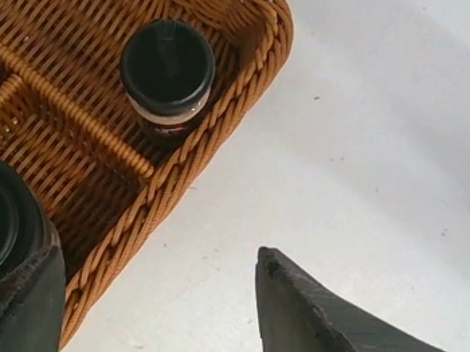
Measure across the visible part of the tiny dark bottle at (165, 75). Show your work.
Actual size ≈ 4.1 cm
Edge pixels: (128, 95), (213, 52)
Size in the image = √((213 - 128)² + (95 - 52)²) = 95 px
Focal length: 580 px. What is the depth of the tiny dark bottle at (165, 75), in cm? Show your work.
Depth = focal length × actual size / size in the image = 580 × 4.1 / 95 = 25.0 cm
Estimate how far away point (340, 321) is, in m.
0.092
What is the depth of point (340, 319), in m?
0.094
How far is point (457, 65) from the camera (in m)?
0.393
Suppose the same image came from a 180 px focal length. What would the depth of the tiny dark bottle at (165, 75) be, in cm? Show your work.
Depth = focal length × actual size / size in the image = 180 × 4.1 / 95 = 7.8 cm
